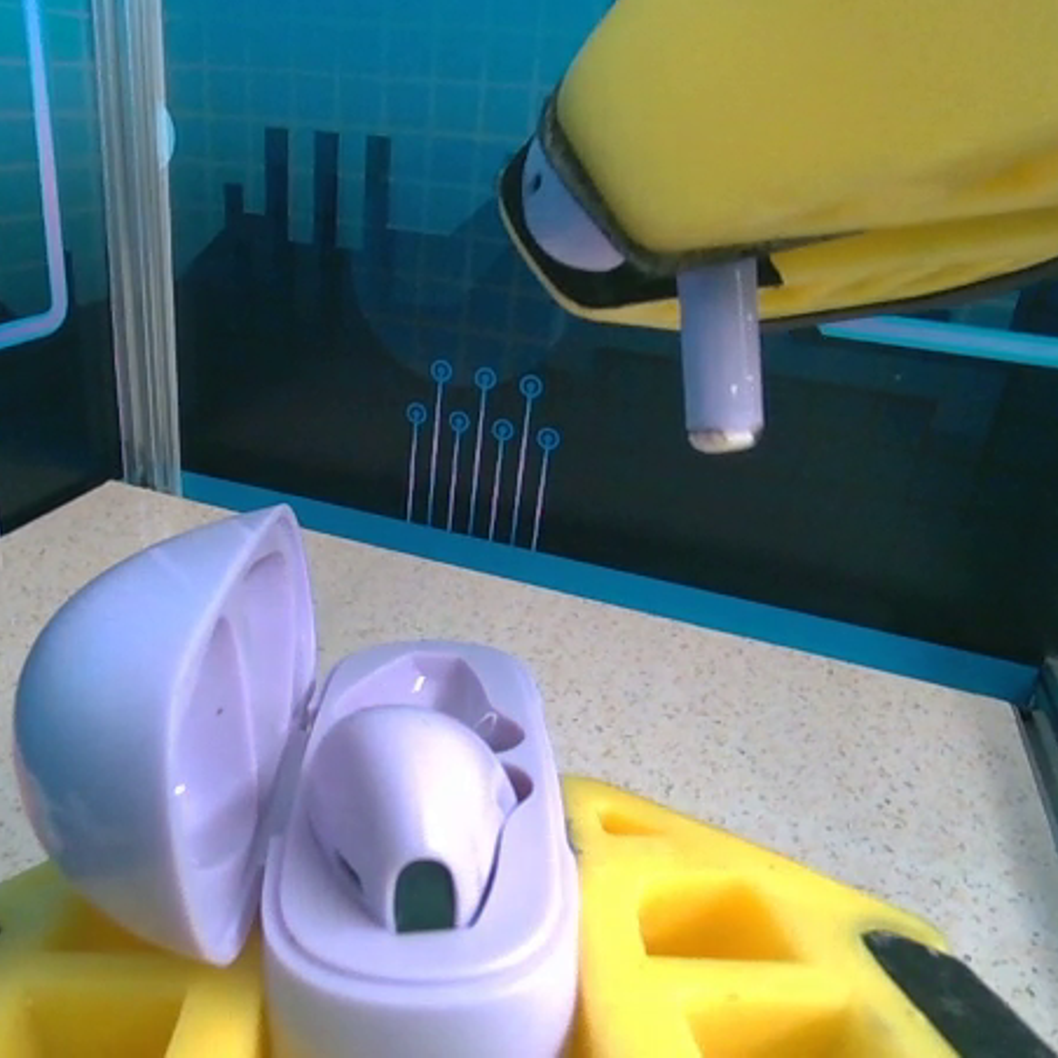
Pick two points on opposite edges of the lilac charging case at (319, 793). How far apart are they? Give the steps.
Real size ~ 4.8 cm
Edges: (77, 592), (574, 1005)
Apparent size = sqrt((574 - 77)**2 + (1005 - 592)**2) = 646 px
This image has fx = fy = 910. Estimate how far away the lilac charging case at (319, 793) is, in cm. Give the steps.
Distance from the camera = focal length * real size / apparent size = 910 * 4.8 / 646 = 6.8 cm
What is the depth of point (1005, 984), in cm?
38.2
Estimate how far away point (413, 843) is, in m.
0.07
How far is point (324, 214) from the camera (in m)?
0.71
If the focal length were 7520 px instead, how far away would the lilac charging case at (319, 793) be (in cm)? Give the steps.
Distance from the camera = focal length * real size / apparent size = 7520 * 4.8 / 646 = 55.9 cm
